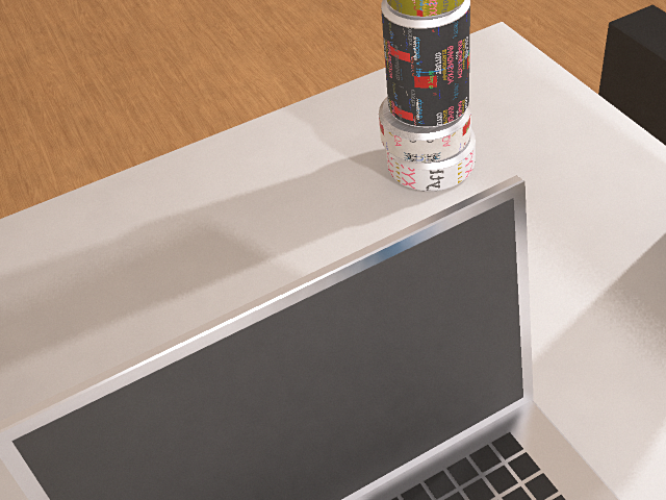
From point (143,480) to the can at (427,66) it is 41.0 cm.
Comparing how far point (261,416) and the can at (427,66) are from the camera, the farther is the can at (427,66).
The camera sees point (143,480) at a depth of 48.7 cm.
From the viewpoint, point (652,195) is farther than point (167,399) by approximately 31.5 cm.
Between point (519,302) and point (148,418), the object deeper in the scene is point (519,302).
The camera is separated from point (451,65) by 72.1 cm.
